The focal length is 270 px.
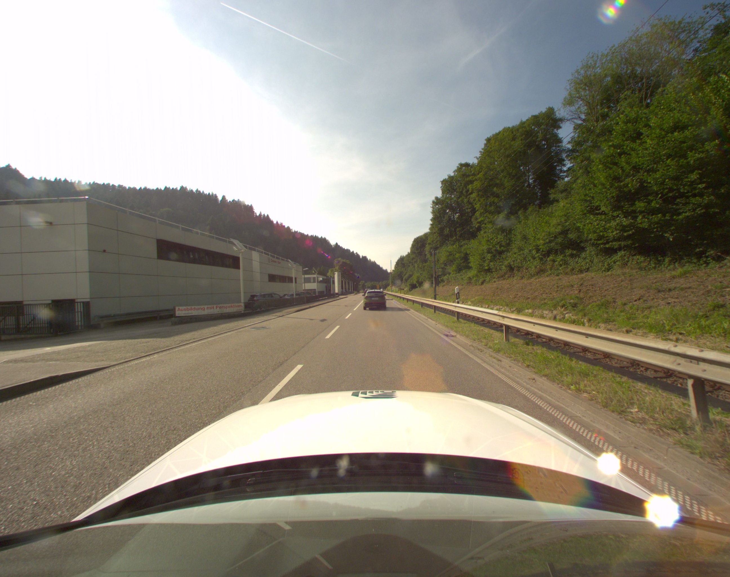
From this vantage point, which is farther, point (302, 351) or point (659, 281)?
point (659, 281)

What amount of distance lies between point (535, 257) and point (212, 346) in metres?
28.9

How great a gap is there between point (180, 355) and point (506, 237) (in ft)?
115

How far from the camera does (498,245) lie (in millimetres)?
32988

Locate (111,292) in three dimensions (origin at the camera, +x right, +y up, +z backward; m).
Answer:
(-15.54, -0.31, -16.43)

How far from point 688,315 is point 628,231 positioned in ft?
18.4

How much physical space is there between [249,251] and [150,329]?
2335 cm

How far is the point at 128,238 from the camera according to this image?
17779 mm

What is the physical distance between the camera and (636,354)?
323 cm

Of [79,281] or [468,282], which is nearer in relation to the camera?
[79,281]

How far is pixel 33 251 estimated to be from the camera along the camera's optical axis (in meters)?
15.2

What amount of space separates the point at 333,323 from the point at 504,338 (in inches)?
289

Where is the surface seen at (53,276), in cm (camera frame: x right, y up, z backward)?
(-1757, 57, -1518)

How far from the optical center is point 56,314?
532 inches

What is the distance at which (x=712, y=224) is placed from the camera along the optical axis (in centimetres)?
1274

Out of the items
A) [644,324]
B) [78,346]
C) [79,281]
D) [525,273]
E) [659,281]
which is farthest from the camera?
[525,273]

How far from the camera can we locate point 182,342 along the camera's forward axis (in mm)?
8097

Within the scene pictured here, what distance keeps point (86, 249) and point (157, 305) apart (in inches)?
228

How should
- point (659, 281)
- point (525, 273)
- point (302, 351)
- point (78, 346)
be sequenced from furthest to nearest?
point (525, 273) → point (659, 281) → point (78, 346) → point (302, 351)

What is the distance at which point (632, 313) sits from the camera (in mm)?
11396

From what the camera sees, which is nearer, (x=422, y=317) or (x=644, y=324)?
(x=644, y=324)

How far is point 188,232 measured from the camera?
2343 centimetres

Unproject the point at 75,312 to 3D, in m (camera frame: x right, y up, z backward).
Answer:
(-16.15, -1.40, -14.96)
